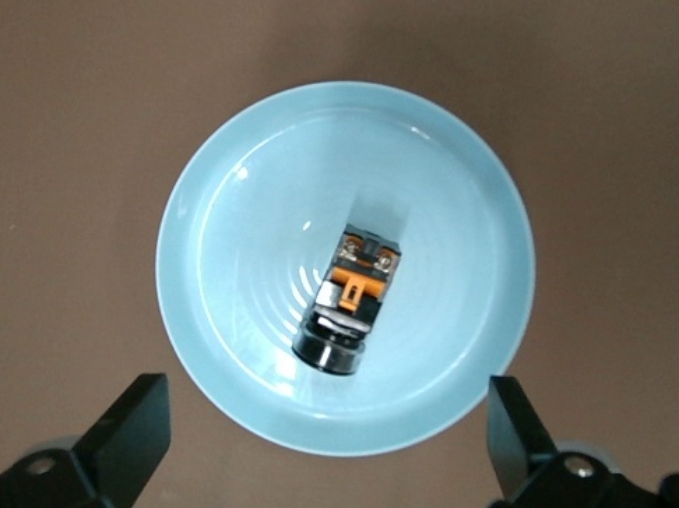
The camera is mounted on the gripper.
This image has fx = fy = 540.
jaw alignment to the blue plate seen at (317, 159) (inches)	left 0.5 / up 2.9
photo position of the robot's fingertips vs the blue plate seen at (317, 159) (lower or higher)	lower
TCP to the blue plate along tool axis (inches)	4.5
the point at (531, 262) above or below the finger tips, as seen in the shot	above
